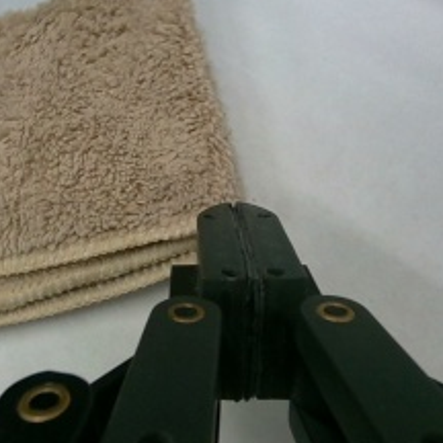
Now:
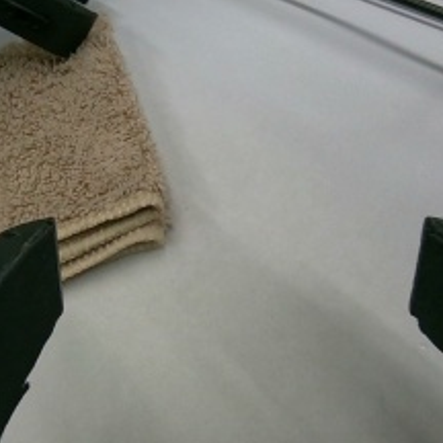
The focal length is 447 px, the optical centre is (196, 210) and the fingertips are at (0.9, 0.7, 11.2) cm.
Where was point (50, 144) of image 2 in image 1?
[99, 126]
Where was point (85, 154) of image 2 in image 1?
[140, 144]
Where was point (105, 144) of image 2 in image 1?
[165, 133]
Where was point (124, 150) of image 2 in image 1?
[187, 146]
